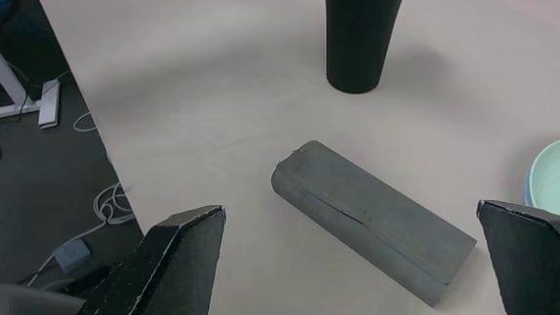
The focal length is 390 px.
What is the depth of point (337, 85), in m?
0.388
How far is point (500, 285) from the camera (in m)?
0.092
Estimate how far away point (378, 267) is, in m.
0.252
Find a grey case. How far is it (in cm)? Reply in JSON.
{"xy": [420, 249], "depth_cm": 24.9}
